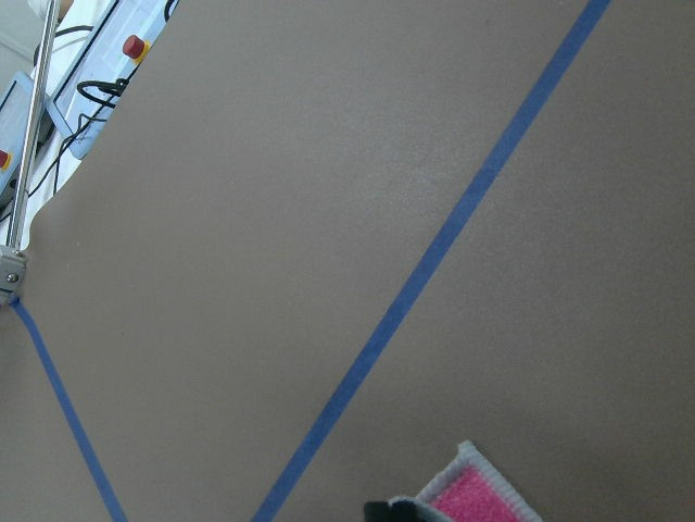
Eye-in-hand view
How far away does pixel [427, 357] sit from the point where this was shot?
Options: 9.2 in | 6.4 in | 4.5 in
9.2 in

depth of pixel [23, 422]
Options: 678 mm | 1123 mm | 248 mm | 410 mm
410 mm

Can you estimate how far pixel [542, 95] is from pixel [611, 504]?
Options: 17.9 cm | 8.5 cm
17.9 cm

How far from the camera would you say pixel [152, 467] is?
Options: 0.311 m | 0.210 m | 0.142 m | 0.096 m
0.311 m

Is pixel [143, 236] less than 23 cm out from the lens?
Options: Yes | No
No

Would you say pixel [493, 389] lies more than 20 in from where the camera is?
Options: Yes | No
No

